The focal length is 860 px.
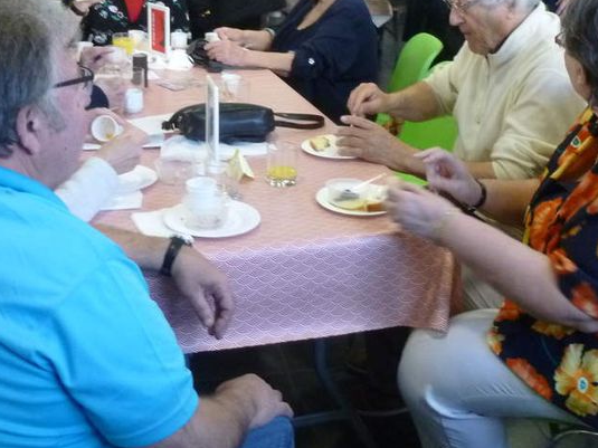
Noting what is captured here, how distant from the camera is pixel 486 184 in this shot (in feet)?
6.18

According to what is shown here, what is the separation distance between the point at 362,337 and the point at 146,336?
68.0 inches

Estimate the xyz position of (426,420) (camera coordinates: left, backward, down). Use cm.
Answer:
(-24, -166, 37)

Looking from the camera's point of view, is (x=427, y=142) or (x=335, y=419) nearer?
(x=335, y=419)

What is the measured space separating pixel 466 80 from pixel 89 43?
5.18 feet

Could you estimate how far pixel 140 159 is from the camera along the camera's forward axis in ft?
6.29

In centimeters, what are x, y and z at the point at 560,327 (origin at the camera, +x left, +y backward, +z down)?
(-46, -150, 18)

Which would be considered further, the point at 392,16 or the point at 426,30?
the point at 392,16

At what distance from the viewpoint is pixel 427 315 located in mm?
1687

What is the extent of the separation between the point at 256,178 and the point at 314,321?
1.24ft

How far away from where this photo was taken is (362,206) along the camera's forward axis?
66.7 inches

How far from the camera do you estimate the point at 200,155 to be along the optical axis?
6.36 feet

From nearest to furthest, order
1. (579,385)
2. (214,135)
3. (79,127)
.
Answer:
(79,127) → (579,385) → (214,135)

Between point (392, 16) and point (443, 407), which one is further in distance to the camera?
point (392, 16)

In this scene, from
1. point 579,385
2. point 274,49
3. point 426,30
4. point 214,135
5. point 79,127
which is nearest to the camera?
point 79,127

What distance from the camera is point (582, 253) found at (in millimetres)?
1394

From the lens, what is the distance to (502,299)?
1.83 m

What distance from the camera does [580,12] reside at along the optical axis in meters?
1.47

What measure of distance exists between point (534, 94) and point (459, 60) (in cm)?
59

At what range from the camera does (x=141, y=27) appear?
3.49m

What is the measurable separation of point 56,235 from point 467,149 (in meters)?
1.48

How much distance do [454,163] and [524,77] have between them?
13.0 inches

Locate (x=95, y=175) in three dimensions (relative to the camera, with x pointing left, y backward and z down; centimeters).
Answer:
(38, -163, -9)
